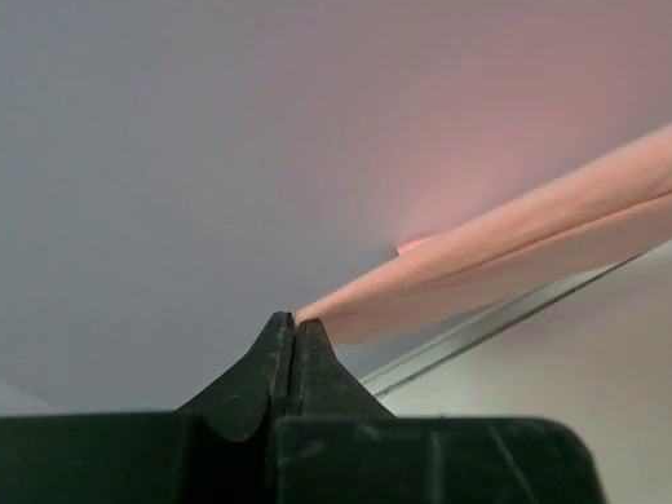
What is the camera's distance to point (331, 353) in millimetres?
110

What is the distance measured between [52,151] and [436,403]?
0.474 meters

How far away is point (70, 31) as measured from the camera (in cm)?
30.1

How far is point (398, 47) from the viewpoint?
0.379 m

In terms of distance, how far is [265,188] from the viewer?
42.1cm

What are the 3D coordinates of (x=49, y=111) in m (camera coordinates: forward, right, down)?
(0.325, -0.187, -0.092)

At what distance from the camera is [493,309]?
639 millimetres

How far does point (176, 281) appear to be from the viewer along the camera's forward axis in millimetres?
456

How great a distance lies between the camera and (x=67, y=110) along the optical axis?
1.079ft

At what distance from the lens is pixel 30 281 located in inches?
15.90

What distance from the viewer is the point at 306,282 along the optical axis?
0.516 meters

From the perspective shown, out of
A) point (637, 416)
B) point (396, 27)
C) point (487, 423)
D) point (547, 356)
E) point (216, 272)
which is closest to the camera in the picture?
point (487, 423)

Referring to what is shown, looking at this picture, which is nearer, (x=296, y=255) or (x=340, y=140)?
(x=340, y=140)

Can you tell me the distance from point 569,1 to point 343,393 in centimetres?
42.5

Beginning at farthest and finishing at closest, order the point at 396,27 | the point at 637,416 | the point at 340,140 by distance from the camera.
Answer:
the point at 637,416 > the point at 340,140 > the point at 396,27

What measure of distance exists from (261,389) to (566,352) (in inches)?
22.10

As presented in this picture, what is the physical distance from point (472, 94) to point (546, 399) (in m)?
0.336

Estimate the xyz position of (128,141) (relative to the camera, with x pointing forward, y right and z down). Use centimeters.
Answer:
(35.6, -14.8, -7.8)

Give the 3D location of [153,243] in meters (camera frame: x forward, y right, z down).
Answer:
(0.420, -0.154, -0.007)

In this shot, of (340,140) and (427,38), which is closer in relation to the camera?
(427,38)

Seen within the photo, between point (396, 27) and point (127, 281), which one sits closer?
point (396, 27)

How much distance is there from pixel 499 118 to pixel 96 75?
32.8 centimetres

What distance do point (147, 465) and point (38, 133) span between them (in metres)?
0.365
